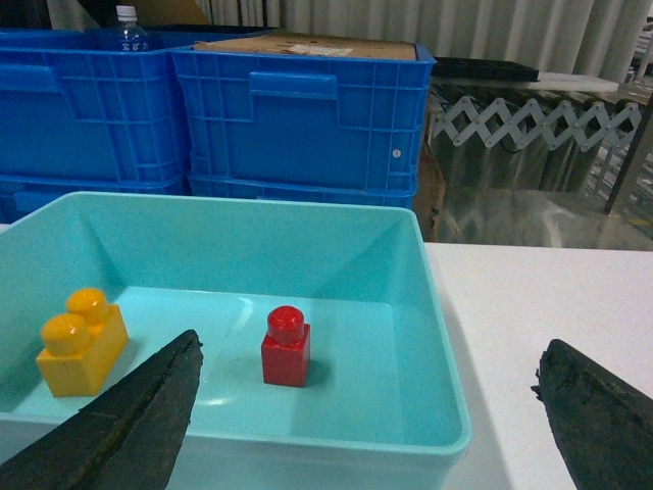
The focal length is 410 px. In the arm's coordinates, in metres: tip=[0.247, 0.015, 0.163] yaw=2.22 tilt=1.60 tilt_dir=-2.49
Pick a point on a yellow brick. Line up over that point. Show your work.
Yellow brick: at (80, 341)
Going straight down, the gripper lands: below the image
Offset right in the image ≈ -0.181 m
Offset up in the image ≈ 0.132 m
Image right, in the arm's axes = (cos(yaw), sin(yaw)) = (cos(2.22), sin(2.22)) = (-0.605, 0.797)
Image up, in the arm's axes = (-sin(yaw), cos(yaw)) = (-0.797, -0.605)
Move = offset right × image right + offset up × image up = -0.181 × (-0.605, 0.797) + 0.132 × (-0.797, -0.605) = (0.004, -0.224) m
Target = tip + move = (0.247, 0.015) + (0.004, -0.224) = (0.251, -0.209) m
Length of the move = √(0.004² + (-0.224)²) = 0.224 m
Already lined up (within 0.02 m)? 0.224 ≥ 0.02, so no
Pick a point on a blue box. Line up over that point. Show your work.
Blue box: at (438, 337)
Going straight down, the gripper lands: below the image
Offset right in the image ≈ 0.047 m
Offset up in the image ≈ 0.097 m
Image right, in the arm's axes = (cos(yaw), sin(yaw)) = (cos(2.22), sin(2.22)) = (-0.605, 0.797)
Image up, in the arm's axes = (-sin(yaw), cos(yaw)) = (-0.797, -0.605)
Move = offset right × image right + offset up × image up = 0.047 × (-0.605, 0.797) + 0.097 × (-0.797, -0.605) = (-0.106, -0.021) m
Target = tip + move = (0.247, 0.015) + (-0.106, -0.021) = (0.141, -0.006) m
Length of the move = √((-0.106)² + (-0.021)²) = 0.108 m
Already lined up (within 0.02 m)? 0.108 ≥ 0.02, so no
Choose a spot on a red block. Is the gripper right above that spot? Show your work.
Red block: at (287, 347)
Going straight down, the gripper lands: below the image
Offset right in the image ≈ -0.043 m
Offset up in the image ≈ 0.144 m
Image right, in the arm's axes = (cos(yaw), sin(yaw)) = (cos(2.22), sin(2.22)) = (-0.605, 0.797)
Image up, in the arm's axes = (-sin(yaw), cos(yaw)) = (-0.797, -0.605)
Move = offset right × image right + offset up × image up = -0.043 × (-0.605, 0.797) + 0.144 × (-0.797, -0.605) = (-0.089, -0.121) m
Target = tip + move = (0.247, 0.015) + (-0.089, -0.121) = (0.158, -0.106) m
Length of the move = √((-0.089)² + (-0.121)²) = 0.150 m
Lined up (within 0.02 m)? 0.150 ≥ 0.02, so no
